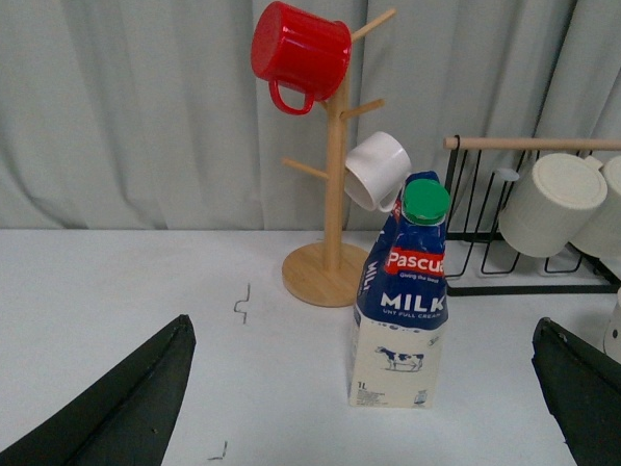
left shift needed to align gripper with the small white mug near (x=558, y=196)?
No.
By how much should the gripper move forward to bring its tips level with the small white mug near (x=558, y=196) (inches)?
11.8 inches.
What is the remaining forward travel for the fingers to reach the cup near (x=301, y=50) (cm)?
29.9 centimetres.
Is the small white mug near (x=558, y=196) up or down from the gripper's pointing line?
Down.
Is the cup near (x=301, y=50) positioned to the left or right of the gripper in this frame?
Left.
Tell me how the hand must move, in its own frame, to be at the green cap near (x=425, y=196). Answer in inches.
2.5 inches right, 1.9 inches down, 6.8 inches forward.
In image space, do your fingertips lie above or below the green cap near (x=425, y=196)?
Below.
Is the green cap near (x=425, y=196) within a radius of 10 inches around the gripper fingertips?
Yes.
